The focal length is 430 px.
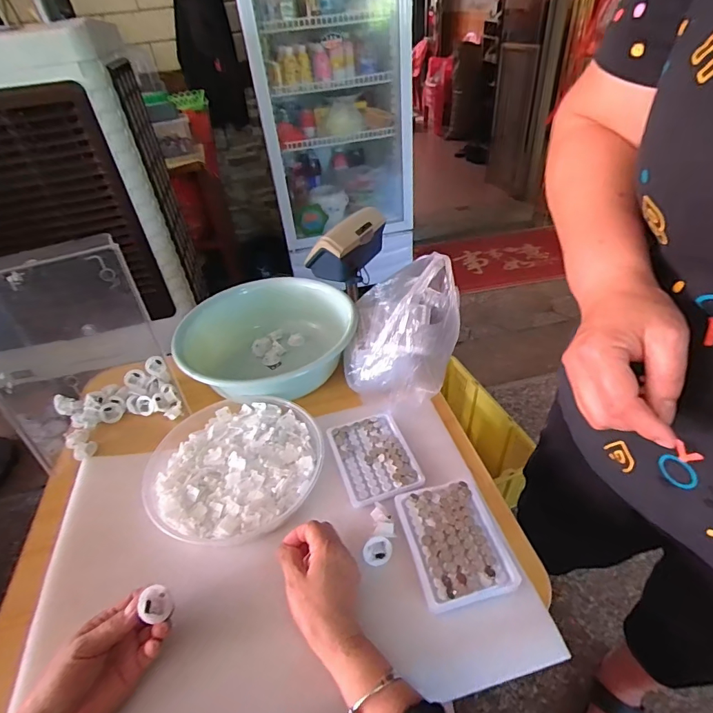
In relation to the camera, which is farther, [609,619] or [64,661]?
[609,619]

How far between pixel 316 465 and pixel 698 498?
38.7 cm

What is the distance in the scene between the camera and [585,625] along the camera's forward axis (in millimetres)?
1043

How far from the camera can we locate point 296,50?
5.231ft

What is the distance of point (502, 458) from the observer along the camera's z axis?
1306mm

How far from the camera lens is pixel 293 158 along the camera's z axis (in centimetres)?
192.8

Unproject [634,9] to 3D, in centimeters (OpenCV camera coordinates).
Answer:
(22.5, -28.1, 34.7)

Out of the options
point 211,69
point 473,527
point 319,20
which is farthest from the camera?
point 211,69

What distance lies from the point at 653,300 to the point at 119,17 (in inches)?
84.98

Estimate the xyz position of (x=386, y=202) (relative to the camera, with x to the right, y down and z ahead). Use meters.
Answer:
(0.135, -0.693, 1.928)

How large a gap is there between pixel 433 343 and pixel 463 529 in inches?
8.89

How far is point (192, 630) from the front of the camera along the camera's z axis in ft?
1.461

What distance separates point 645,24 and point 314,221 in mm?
1616

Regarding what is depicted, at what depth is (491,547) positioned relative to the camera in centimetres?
46.5

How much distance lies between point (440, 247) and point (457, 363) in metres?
1.417

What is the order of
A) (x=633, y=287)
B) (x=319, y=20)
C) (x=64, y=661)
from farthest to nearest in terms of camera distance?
(x=319, y=20)
(x=64, y=661)
(x=633, y=287)

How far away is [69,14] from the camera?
952 mm

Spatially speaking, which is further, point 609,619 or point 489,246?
point 489,246

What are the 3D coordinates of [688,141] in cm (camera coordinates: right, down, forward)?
(21.2, -13.7, 27.3)

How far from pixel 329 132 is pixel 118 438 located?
1459mm

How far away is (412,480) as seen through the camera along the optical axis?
54.5 cm

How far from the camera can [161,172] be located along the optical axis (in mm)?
1309
